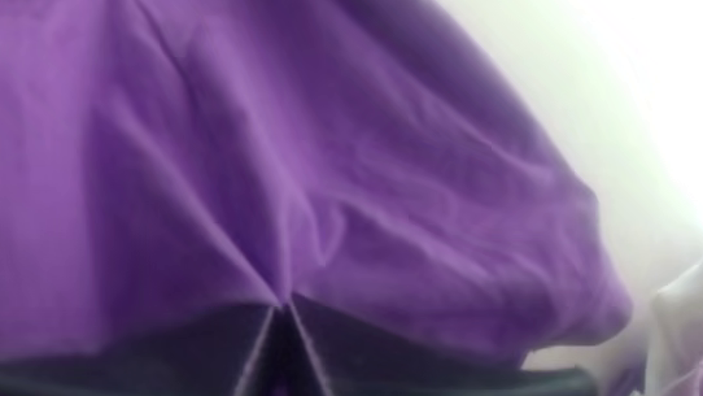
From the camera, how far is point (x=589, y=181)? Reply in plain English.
The estimated depth of point (x=589, y=181) from the camera is 8.2 inches.
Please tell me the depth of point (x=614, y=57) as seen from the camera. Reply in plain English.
The depth of point (x=614, y=57) is 9.5 inches.
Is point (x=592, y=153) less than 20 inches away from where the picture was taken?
yes
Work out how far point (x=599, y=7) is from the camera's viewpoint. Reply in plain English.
The depth of point (x=599, y=7) is 9.8 inches.
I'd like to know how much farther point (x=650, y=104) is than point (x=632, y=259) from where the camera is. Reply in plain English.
The depth gap between point (x=632, y=259) and the farther point (x=650, y=104) is 1.4 inches.
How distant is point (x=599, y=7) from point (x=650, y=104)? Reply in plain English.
As the crow flies, point (x=650, y=104) to point (x=599, y=7) is 2.9 inches.
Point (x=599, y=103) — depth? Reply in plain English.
Seen from the camera, point (x=599, y=103) lies at a depth of 8.8 inches.
